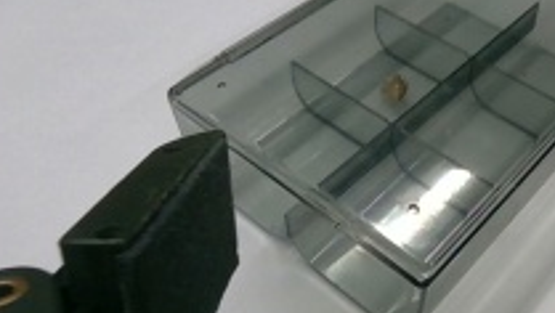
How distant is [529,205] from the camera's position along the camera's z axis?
0.763 ft

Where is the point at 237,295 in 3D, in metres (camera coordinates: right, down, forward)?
(-0.014, 0.053, 0.223)

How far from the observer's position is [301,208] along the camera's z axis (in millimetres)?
197

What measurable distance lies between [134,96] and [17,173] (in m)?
0.063

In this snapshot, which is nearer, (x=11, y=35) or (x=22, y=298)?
(x=22, y=298)

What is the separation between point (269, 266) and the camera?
0.752 ft

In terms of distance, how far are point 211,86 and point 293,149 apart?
1.93 inches

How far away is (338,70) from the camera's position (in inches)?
11.62

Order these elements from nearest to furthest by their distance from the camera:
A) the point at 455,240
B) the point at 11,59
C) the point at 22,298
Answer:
the point at 22,298 < the point at 455,240 < the point at 11,59

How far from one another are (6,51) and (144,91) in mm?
85

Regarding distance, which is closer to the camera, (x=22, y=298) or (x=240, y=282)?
(x=22, y=298)

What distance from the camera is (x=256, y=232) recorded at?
24.1 cm

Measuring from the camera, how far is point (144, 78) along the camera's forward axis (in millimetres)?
314

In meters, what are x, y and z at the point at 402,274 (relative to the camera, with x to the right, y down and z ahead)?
(0.038, 0.036, 0.169)

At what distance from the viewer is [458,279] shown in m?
0.199

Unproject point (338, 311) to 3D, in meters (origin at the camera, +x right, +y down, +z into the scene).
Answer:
(0.023, 0.058, 0.212)

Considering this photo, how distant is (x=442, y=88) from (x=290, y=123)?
0.073 meters

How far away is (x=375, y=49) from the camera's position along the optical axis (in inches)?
12.01

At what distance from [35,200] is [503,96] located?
211mm

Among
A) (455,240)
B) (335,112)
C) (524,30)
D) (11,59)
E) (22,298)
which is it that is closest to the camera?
(22,298)

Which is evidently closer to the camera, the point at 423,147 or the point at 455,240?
the point at 455,240

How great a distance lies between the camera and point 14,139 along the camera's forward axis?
29.2cm
